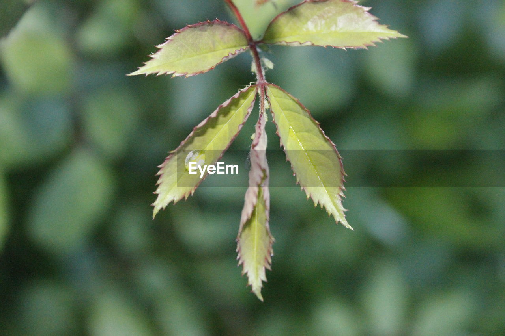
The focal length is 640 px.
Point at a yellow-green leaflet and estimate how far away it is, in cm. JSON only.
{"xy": [256, 215], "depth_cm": 11.9}
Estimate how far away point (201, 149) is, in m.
0.120
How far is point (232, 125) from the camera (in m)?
0.122
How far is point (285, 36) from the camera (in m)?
0.129
